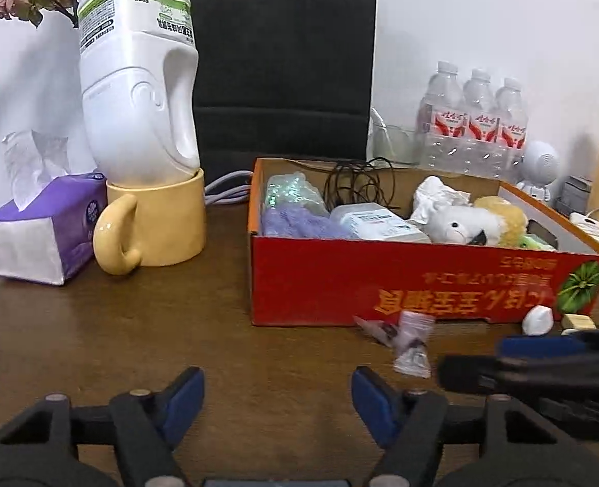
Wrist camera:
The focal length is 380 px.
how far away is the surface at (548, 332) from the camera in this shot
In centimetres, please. 27
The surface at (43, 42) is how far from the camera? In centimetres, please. 51
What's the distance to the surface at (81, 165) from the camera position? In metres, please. 0.61
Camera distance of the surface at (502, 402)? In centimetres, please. 9
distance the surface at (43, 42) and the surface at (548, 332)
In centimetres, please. 84
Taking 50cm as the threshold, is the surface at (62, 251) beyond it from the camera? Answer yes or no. no
